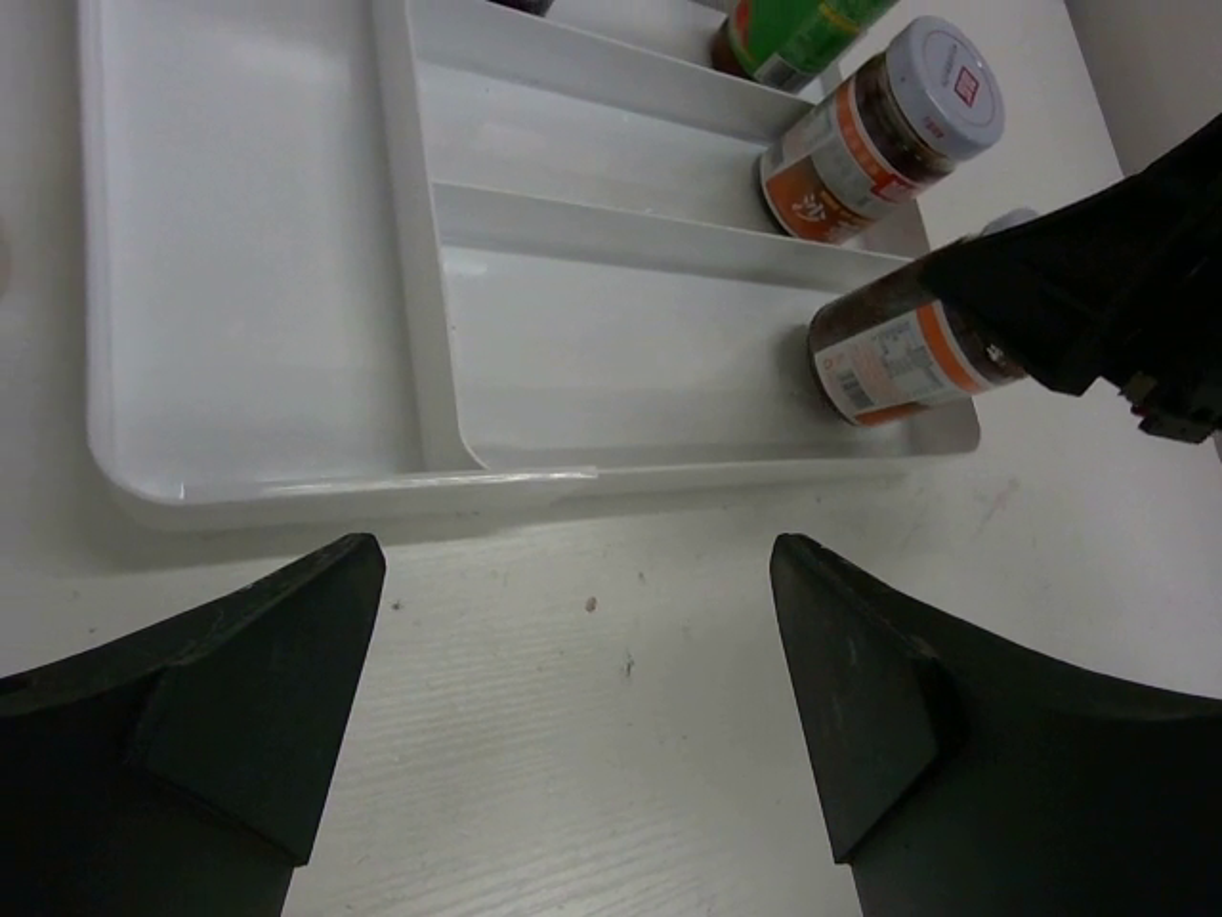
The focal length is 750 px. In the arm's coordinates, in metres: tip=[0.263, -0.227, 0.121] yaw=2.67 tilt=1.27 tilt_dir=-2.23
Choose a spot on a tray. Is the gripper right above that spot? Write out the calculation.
Tray: pixel (430, 256)
Where the gripper would land: (411, 618)
Offset right in the picture ≈ -0.015 m (measured parallel to the ground, though from here the point appears right of the landing spot)
Offset up in the picture ≈ 0.108 m
Picture right, in the arm's axes = (cos(yaw), sin(yaw)) = (cos(2.67), sin(2.67)) = (-0.891, 0.454)
Picture up, in the arm's axes = (-sin(yaw), cos(yaw)) = (-0.454, -0.891)
Move = offset right × picture right + offset up × picture up = -0.015 × (-0.891, 0.454) + 0.108 × (-0.454, -0.891) = (-0.036, -0.103) m
Goal = tip + move = (0.263, -0.227) + (-0.036, -0.103) = (0.227, -0.330) m
Distance to move = √((-0.036)² + (-0.103)²) = 0.109 m
Lined up (within 0.02 m)? 0.109 ≥ 0.02, so no
